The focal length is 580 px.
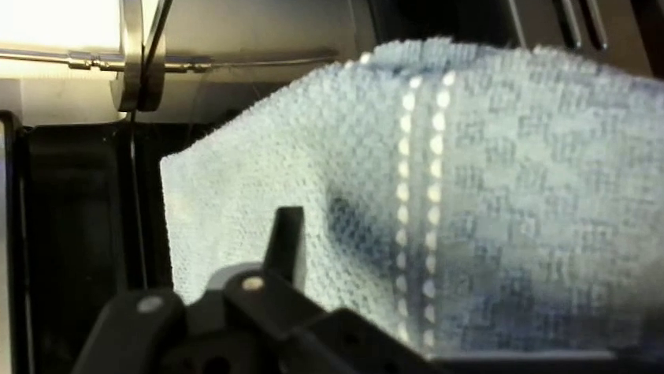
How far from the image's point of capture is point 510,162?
12.6 centimetres

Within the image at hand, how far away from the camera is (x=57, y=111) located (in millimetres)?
731

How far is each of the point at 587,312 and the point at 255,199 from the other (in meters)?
0.14

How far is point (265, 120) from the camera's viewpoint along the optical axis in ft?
0.66

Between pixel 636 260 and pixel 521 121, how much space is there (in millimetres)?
37

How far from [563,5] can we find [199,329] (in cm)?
17.0

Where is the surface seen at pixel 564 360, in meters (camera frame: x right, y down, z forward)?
(0.039, 0.029, 0.097)

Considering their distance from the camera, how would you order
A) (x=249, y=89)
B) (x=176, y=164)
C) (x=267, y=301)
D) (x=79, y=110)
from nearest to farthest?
(x=267, y=301) → (x=249, y=89) → (x=176, y=164) → (x=79, y=110)

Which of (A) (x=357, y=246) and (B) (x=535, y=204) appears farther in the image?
(A) (x=357, y=246)

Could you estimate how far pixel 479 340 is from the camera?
137mm

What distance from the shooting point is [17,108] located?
0.72 m

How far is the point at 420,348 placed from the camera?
14.4 cm

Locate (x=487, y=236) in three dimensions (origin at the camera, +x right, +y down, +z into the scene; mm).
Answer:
(35, 11, 131)

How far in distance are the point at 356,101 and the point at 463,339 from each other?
0.220 feet

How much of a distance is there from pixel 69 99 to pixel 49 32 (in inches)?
8.60

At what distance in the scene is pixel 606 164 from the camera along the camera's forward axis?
0.12 meters

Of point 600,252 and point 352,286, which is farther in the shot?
point 352,286

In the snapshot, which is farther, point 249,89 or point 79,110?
point 79,110

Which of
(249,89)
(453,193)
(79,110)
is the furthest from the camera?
(79,110)

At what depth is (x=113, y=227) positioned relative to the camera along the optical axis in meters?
0.67

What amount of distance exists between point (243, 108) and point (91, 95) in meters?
0.53

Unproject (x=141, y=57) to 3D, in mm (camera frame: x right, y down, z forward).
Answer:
(-179, -121, 549)

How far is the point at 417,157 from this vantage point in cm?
14.0
